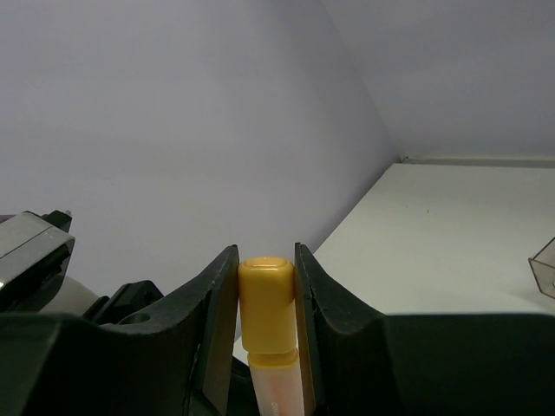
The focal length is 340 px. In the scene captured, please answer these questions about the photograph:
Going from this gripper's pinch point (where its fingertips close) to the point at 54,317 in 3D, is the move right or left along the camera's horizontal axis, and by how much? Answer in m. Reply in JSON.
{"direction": "left", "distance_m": 0.018}

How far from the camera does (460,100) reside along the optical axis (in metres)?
0.650

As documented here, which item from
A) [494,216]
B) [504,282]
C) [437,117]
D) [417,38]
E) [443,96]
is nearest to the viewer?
[504,282]

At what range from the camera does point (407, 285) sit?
0.552 metres

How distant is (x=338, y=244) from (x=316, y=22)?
0.470m

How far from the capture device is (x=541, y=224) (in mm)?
496

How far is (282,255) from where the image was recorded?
0.747 meters

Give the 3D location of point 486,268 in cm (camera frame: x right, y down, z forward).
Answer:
(30.2, 8.4, 49.5)

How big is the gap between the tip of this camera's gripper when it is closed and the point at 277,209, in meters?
0.577

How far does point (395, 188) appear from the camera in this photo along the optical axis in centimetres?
76.5

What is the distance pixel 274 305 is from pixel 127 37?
565mm

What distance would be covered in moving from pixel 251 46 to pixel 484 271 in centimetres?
55.5

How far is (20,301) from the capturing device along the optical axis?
0.139m

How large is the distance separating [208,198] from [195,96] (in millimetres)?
186

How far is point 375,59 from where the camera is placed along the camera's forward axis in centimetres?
72.0

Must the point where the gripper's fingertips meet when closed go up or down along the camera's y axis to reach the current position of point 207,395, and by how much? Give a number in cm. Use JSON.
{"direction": "down", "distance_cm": 2.3}

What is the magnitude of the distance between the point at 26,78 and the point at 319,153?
1.743ft

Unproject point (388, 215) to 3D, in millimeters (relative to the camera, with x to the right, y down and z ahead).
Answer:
(226, 10, 711)

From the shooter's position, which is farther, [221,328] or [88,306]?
[88,306]

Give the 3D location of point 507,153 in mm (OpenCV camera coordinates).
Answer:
(442, -110, 656)

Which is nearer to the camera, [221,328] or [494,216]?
[221,328]

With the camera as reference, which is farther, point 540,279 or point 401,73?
point 401,73

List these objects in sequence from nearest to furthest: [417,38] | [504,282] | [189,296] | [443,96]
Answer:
[189,296] → [504,282] → [417,38] → [443,96]

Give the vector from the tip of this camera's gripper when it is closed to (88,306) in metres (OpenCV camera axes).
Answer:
(-0.097, 0.033, 0.034)

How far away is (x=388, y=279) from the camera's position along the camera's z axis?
582 mm

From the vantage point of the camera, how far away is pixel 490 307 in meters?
0.449

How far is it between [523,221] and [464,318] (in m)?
0.600
